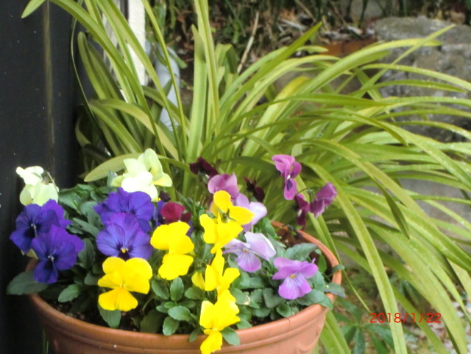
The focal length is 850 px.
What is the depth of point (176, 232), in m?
0.731
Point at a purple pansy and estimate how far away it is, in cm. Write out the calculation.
Position in the image: (37, 223)
Endpoints: (12, 240), (61, 206)
Size in the image = √((61 - 12)² + (240 - 206)²) = 60 px
Real size ≈ 5.4 cm
Depth = focal length · real size / size in the image = 850 · 5.4 / 60 = 76.5 cm
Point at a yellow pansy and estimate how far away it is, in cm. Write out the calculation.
Position in the image: (143, 175)
Endpoints: (112, 181), (167, 174)
Size in the image = √((167 - 112)² + (181 - 174)²) = 55 px
Real size ≈ 5.4 cm
Depth = focal length · real size / size in the image = 850 · 5.4 / 55 = 83.5 cm
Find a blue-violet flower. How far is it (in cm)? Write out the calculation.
Position in the image: (127, 206)
Endpoints: (97, 204), (153, 210)
Size in the image = √((153 - 97)² + (210 - 204)²) = 56 px
Real size ≈ 5.1 cm
Depth = focal length · real size / size in the image = 850 · 5.1 / 56 = 77.4 cm
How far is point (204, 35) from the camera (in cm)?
112.9
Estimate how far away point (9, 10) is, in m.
0.823
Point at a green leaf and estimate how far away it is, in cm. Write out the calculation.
Position in the image: (25, 285)
Endpoints: (6, 287), (47, 284)
Size in the image = √((47 - 6)² + (287 - 284)²) = 41 px
Real size ≈ 3.7 cm
Depth = focal length · real size / size in the image = 850 · 3.7 / 41 = 76.7 cm
